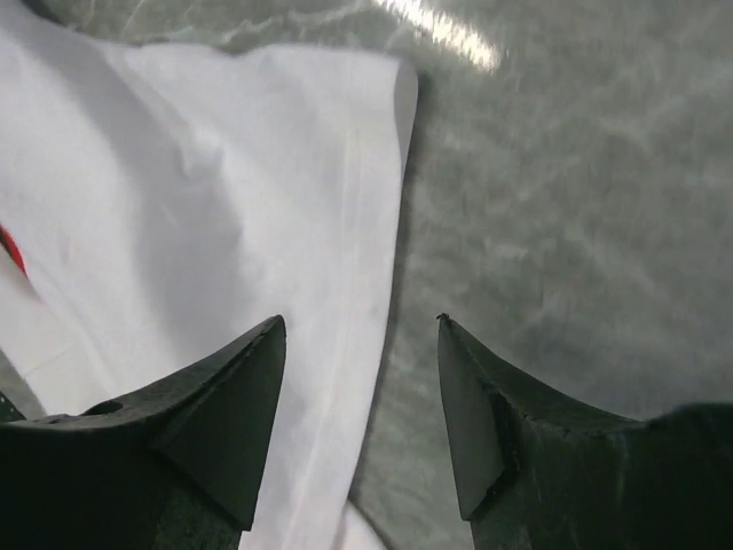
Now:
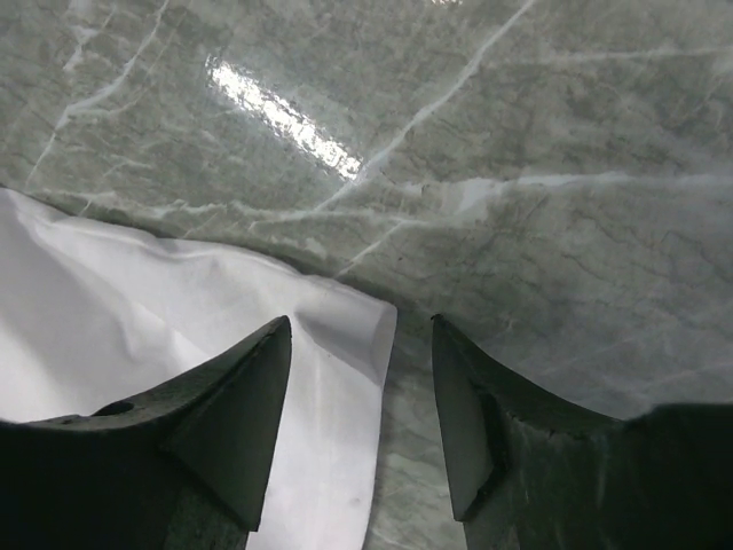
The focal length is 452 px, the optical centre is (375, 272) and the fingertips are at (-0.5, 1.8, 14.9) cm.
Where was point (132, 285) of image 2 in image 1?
[197, 103]
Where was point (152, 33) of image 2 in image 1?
out of view
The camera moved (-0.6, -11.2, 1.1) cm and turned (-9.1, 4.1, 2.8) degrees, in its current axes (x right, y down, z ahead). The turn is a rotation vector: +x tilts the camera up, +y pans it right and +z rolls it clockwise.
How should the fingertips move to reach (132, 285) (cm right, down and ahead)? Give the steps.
Match in image 1: (197, 103)
Lens distortion: small
Without the rotation = (197, 103) rotated by (9.1, -4.1, -2.8) degrees = (132, 19)
Shift in y = 19 - 285 = -266 px
Pixels from centre = 19 - 272 = -253 px
Depth = (focal length * move down - pixels from centre * move ahead) / shift = (452 * (-11.2) - (-253) * 1.1) / (-266) = (-5062.4 - (-278.3)) / (-266) = -4784.1 / (-266) = 18.0 cm
Right of the camera = (x - centre x) * depth / focal length = (132 - 375) * 18.0 / 452 = -9.7 cm
Down from the camera = (y - centre y) * depth / focal length = (285 - 272) * 18.0 / 452 = 0.5 cm
Offset = (right, down, depth) - fingertips = (-9.7, 0.5, 18.0) - (-0.5, 1.8, 14.9) = (-9.2, -1.3, 3.1) cm
Would the fingertips close on that exact spot? no
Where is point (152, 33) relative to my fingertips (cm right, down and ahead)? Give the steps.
Match in image 1: out of view, so can't triangulate
Estimated depth: about 14.1 cm
Right of the camera: about -7.1 cm
Down from the camera: about -7.6 cm
Offset = (right, down, depth) - fingertips = (-7.1, -7.6, 14.1) - (-0.5, 1.8, 14.9) = (-6.6, -9.4, -0.8) cm
Would the fingertips close on that exact spot? no
